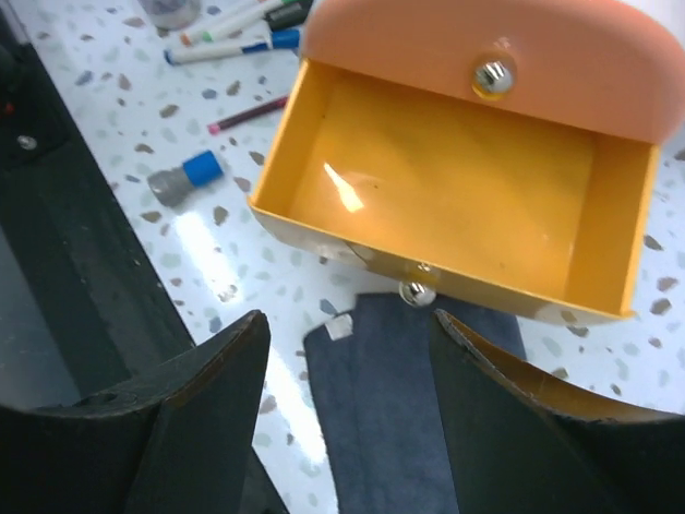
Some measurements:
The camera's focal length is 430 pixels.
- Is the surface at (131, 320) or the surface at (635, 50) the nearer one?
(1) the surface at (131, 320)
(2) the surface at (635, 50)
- 2
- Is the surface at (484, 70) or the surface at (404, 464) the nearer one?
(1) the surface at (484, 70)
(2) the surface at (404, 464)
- 1
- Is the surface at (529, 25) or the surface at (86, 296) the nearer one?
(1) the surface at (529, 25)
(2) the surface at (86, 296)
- 1
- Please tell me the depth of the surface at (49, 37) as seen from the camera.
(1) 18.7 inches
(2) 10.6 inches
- 1
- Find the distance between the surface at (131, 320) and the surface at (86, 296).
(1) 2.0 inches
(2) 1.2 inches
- 1
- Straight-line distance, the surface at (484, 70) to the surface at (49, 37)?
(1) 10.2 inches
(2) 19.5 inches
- 2
